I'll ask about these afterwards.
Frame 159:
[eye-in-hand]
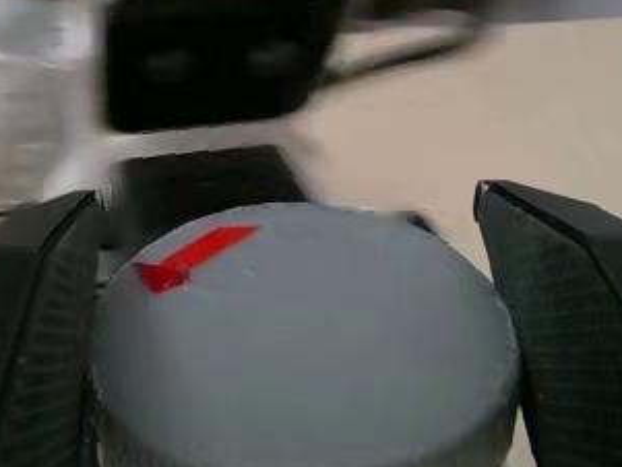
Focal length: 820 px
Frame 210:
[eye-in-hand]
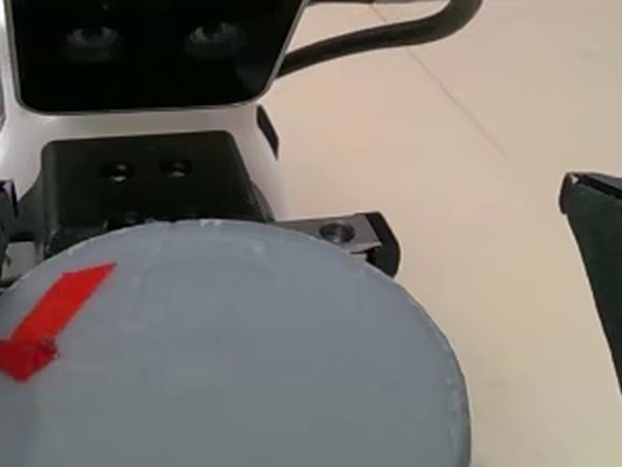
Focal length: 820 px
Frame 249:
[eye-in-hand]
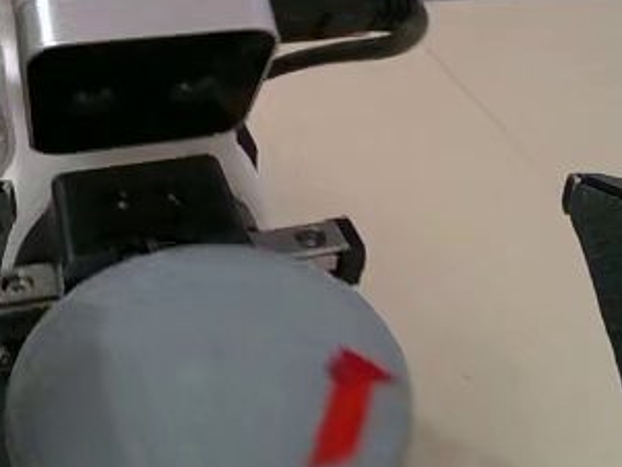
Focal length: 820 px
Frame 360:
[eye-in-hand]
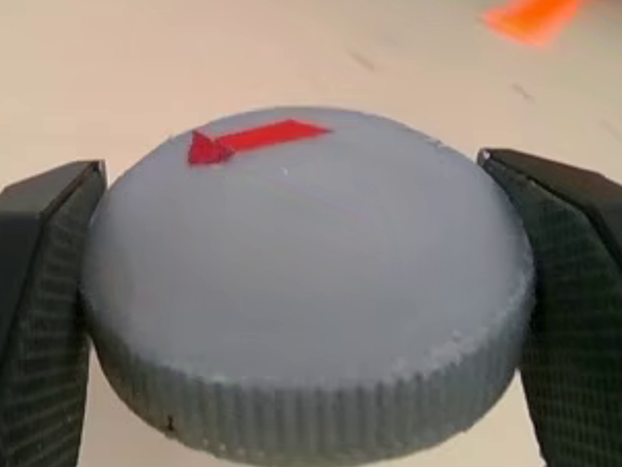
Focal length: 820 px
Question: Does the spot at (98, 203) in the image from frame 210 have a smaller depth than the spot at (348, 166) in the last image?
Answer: No

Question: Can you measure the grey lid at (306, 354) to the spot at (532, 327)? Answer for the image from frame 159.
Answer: 25 millimetres

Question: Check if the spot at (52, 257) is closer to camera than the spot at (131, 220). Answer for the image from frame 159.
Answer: Yes

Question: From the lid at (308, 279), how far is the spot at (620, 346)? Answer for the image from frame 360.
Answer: 28 millimetres

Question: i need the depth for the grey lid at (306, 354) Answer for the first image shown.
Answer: 86 millimetres

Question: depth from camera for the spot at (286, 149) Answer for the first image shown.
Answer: 169 millimetres

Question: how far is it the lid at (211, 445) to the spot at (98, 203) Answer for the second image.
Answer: 66 millimetres

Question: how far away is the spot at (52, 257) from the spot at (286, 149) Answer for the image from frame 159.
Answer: 97 millimetres

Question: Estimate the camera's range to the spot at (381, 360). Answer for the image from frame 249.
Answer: 94 millimetres

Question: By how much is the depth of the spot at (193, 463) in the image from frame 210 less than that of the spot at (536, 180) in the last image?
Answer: 20 millimetres

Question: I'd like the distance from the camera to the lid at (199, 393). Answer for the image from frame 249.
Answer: 85 millimetres

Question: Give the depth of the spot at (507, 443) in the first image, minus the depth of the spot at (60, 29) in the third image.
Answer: -28 millimetres

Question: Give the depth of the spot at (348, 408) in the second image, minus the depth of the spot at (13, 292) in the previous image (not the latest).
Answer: -60 millimetres

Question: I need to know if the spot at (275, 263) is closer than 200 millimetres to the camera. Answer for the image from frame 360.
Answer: Yes

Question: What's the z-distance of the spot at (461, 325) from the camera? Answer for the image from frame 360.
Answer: 78 millimetres

